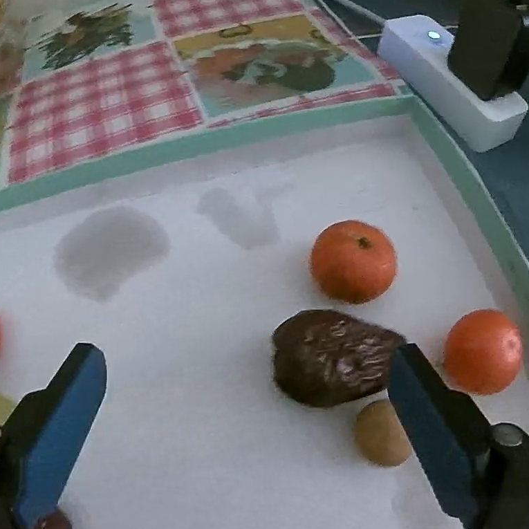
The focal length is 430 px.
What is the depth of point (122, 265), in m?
0.20
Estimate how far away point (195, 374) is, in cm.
16.9
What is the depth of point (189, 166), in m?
0.21
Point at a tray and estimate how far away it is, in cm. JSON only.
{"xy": [231, 505], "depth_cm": 14.2}
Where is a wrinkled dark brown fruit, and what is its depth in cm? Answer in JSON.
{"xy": [332, 359], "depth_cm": 14.2}
